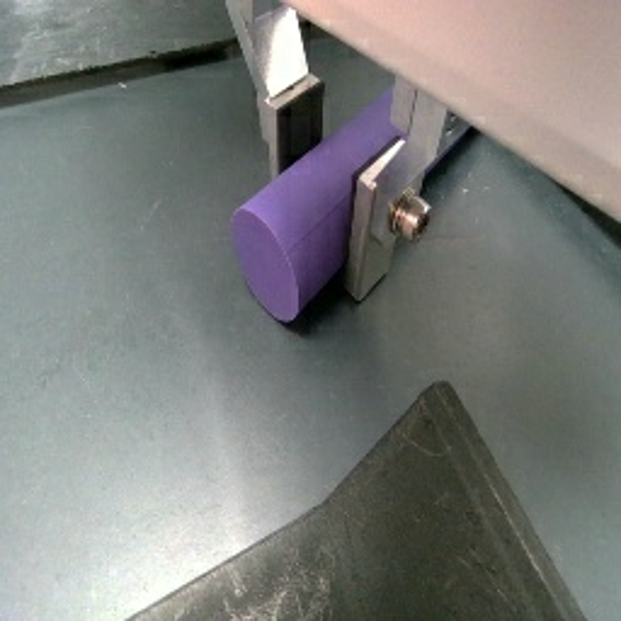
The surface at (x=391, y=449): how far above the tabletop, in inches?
1.0 in
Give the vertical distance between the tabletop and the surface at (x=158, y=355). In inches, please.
0.0 in
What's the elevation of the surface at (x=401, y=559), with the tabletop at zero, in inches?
0.8 in
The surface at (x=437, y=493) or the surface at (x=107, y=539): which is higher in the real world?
The surface at (x=437, y=493)
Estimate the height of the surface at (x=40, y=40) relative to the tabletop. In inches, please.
0.7 in
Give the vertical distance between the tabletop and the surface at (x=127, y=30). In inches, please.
0.7 in
